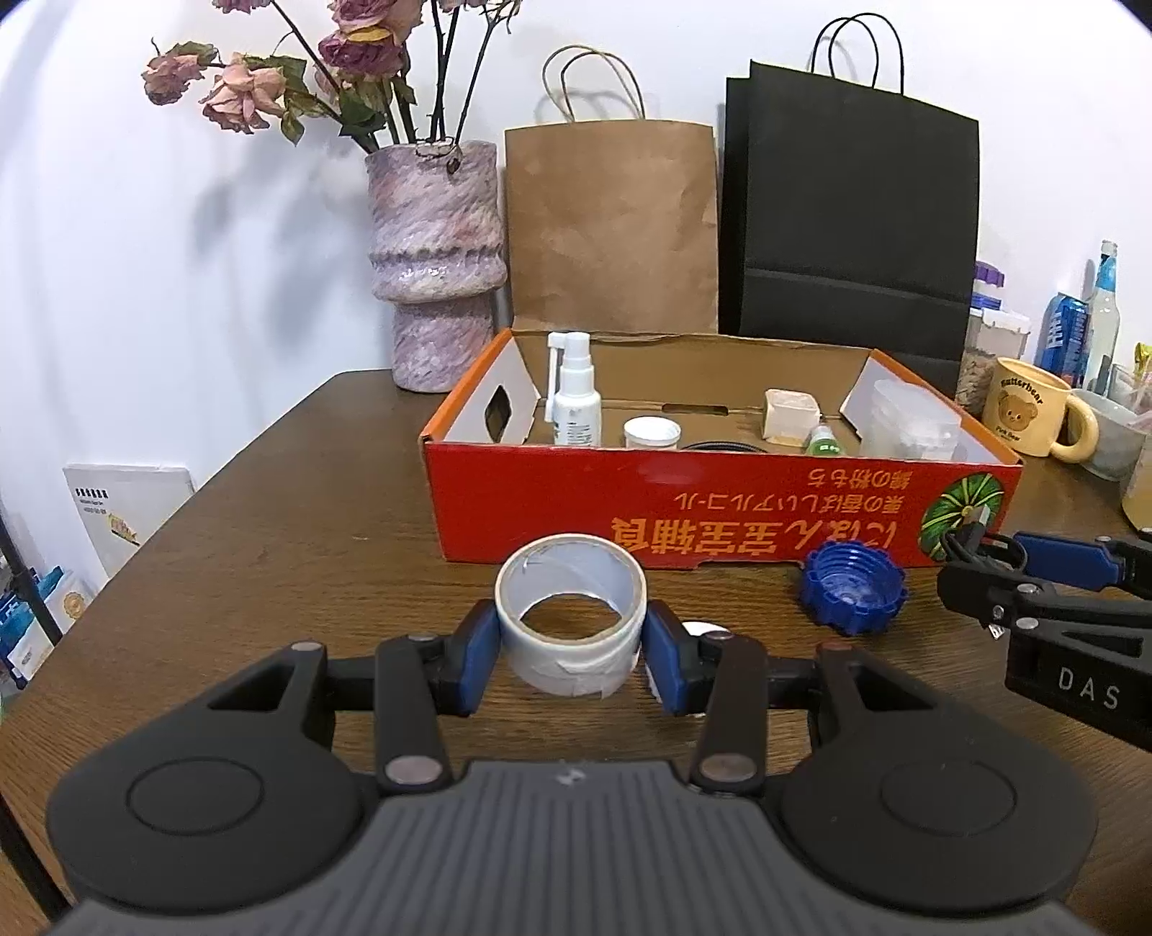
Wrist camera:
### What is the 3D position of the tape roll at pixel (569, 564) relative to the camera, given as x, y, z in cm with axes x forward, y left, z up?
(16.7, 0.1, -2.6)

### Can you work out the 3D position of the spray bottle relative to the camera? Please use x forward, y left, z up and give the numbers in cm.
(31.5, -0.1, 4.5)

